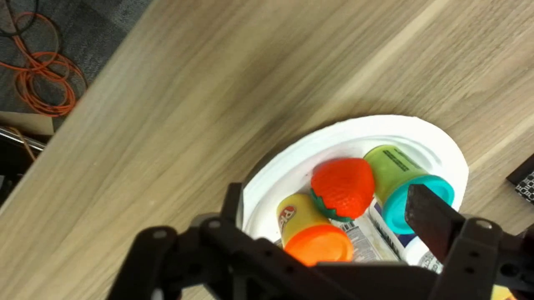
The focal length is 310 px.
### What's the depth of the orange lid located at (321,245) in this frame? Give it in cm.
21.3

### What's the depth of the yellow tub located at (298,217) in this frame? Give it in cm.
22.6

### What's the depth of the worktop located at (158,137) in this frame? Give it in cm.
20.3

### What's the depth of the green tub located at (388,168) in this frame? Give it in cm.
22.2

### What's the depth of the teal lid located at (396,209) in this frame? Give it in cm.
21.2

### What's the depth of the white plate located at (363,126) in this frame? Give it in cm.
21.3

